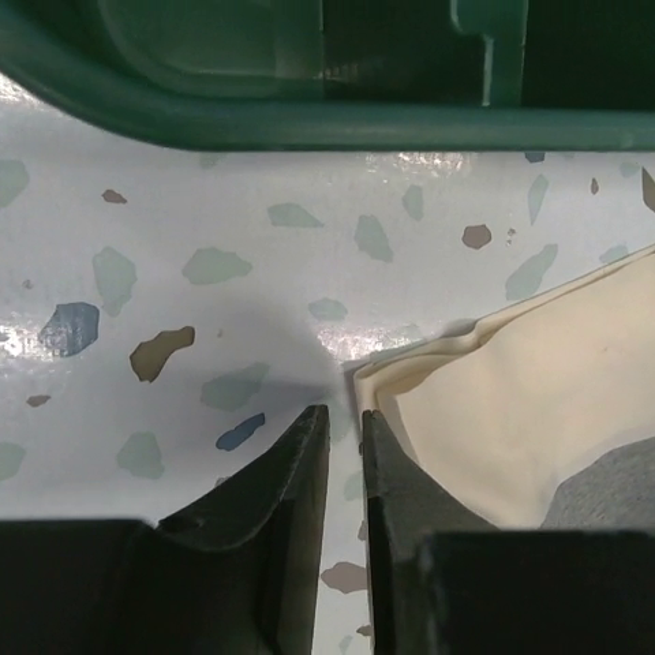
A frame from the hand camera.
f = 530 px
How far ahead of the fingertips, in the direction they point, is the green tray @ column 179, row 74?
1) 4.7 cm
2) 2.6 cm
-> 1
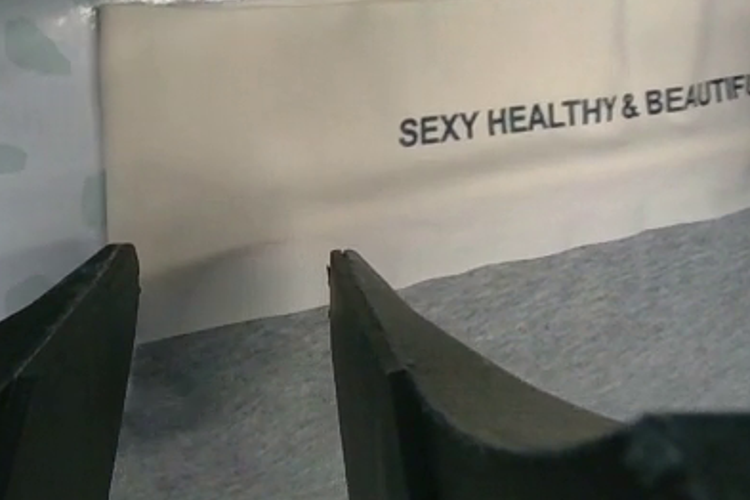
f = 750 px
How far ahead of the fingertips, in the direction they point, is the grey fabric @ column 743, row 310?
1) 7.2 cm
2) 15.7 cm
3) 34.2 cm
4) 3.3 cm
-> 4
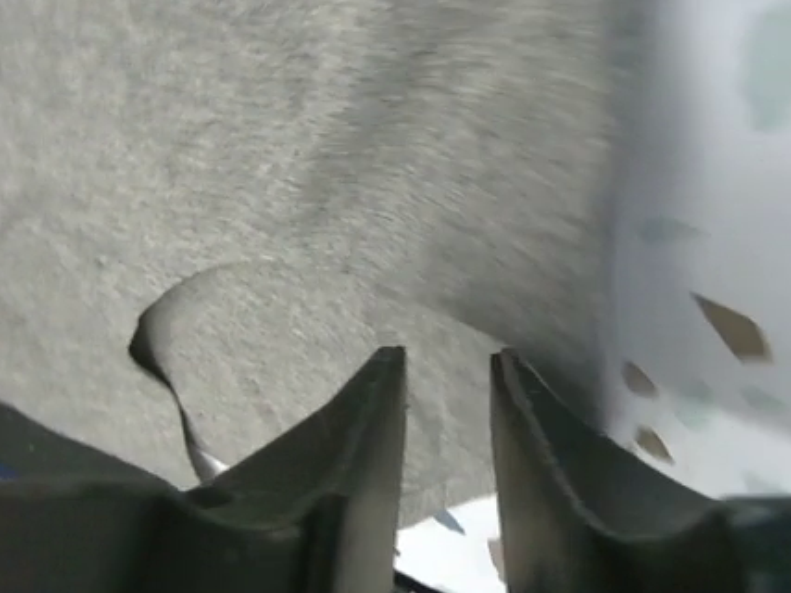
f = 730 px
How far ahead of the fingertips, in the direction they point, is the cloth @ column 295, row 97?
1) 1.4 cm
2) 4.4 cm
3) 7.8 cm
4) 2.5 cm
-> 2
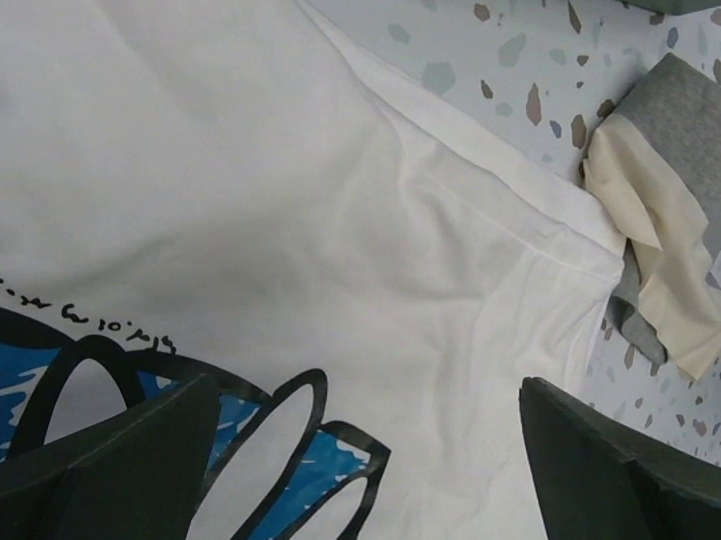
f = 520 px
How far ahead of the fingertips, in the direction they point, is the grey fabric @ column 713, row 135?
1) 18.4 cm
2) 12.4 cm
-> 1
